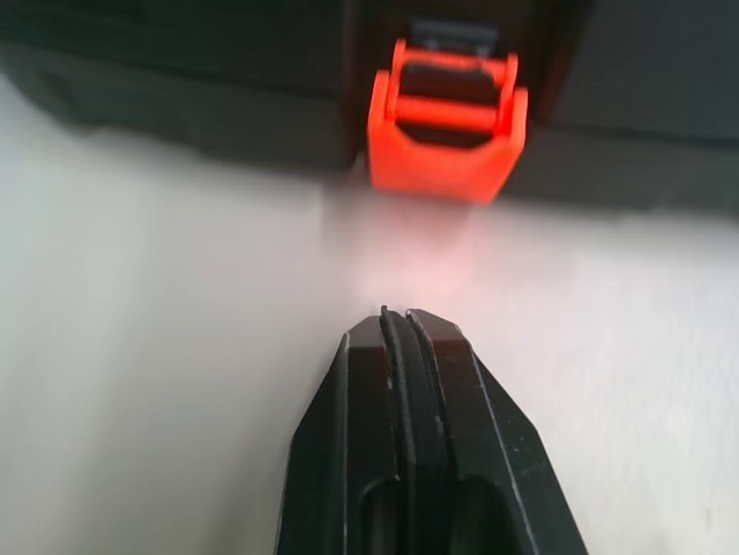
**Is the bright orange plastic latch at (448, 123) out past 0.2 m from the camera?**
No.

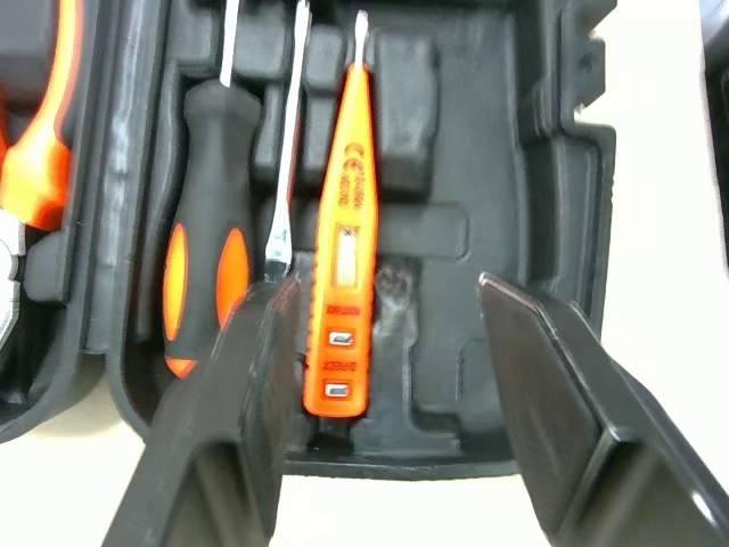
**Is pixel (95, 68) out past 0.2 m from the camera?**
No.

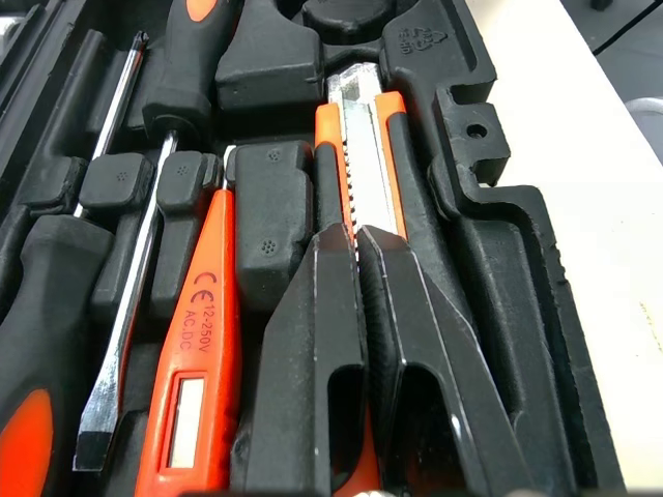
**Is the utility knife at (363, 155) out past 0.06 m from the camera?**
Yes.

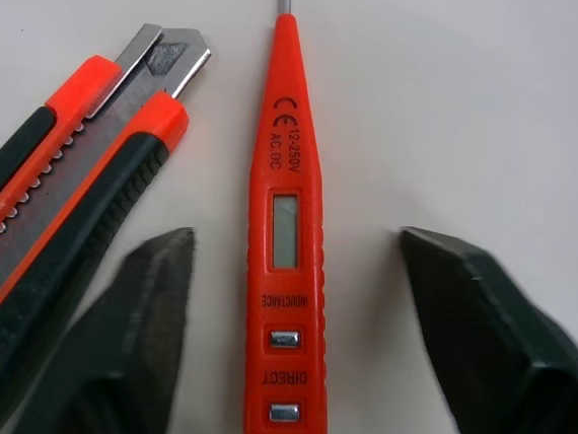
**Is the glossy orange plastic tester pen at (284, 285) out past 0.043 m from the camera?**
Yes.

